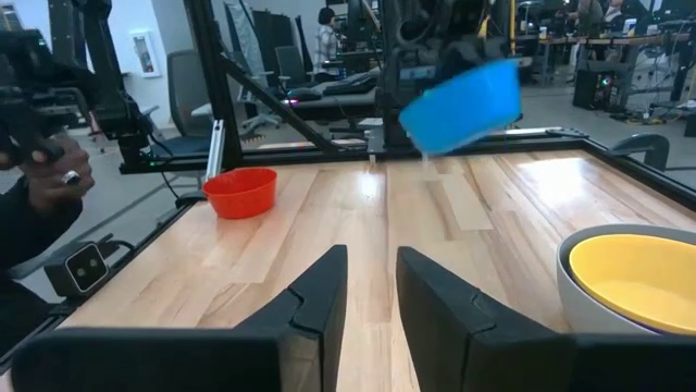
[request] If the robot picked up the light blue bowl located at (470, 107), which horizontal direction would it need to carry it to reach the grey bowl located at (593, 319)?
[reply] Right.
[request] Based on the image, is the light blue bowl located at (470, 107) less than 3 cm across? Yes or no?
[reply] No.
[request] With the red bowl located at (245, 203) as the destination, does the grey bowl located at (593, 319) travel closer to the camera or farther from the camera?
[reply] Farther.
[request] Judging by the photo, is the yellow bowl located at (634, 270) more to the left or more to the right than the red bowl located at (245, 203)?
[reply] Right.
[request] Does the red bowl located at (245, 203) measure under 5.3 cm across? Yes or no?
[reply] No.
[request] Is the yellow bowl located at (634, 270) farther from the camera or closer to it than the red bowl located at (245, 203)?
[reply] Closer.
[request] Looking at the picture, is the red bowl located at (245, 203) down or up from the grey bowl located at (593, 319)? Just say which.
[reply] Up.
